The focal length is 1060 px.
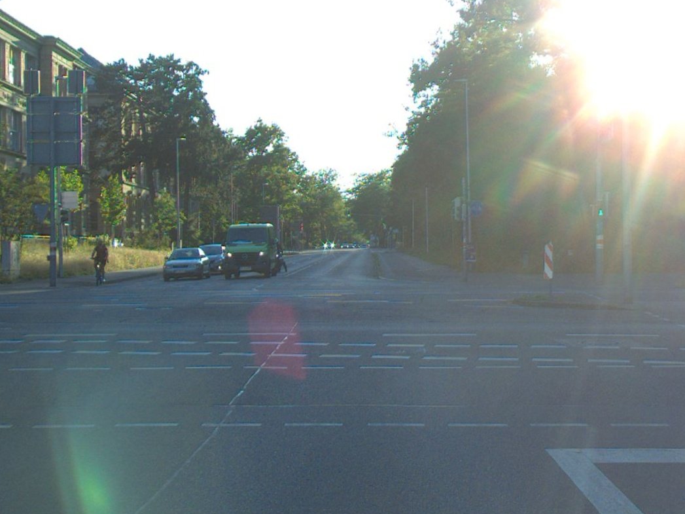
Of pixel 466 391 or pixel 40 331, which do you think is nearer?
pixel 466 391

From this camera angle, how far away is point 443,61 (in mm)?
52818

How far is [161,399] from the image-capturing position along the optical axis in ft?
33.9

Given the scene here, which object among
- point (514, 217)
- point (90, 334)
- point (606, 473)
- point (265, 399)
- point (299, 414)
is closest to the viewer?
point (606, 473)

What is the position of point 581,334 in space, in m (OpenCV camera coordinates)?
(3.88, 1.19, 16.94)

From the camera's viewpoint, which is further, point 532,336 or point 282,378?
point 532,336

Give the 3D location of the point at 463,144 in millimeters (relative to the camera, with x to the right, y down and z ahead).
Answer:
(6058, -5382, 52586)

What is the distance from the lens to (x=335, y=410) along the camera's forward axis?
9.65 meters

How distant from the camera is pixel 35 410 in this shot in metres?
9.87

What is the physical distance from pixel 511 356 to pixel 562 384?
262 cm

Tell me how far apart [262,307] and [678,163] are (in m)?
22.8

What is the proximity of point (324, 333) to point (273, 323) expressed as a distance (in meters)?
2.23

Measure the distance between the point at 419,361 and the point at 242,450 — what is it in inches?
233

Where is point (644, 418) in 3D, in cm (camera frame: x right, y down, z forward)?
(263, 134, 909)

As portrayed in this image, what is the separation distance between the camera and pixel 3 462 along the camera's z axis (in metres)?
7.69

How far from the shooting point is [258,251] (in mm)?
46102

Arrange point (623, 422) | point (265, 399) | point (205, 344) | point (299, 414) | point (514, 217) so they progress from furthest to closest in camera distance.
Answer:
1. point (514, 217)
2. point (205, 344)
3. point (265, 399)
4. point (299, 414)
5. point (623, 422)

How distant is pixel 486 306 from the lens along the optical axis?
23645mm

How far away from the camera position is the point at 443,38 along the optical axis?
2177 inches

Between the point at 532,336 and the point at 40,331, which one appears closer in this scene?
the point at 532,336

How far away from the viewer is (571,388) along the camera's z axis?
1097 centimetres

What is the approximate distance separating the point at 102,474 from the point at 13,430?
2186mm

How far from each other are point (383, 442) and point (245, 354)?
261 inches
